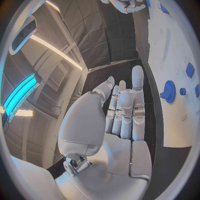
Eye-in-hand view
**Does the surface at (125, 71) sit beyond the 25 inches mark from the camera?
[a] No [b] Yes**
[b] Yes

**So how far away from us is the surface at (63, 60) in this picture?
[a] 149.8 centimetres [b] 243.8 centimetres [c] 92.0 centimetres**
[a] 149.8 centimetres

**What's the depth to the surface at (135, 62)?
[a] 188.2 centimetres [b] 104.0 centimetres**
[b] 104.0 centimetres

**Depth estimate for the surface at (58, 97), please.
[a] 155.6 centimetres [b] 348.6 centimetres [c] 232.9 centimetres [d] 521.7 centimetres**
[a] 155.6 centimetres

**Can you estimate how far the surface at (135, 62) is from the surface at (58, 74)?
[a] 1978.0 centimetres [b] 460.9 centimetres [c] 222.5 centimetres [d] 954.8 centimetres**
[c] 222.5 centimetres

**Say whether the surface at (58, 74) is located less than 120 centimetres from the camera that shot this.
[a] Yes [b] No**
[b] No

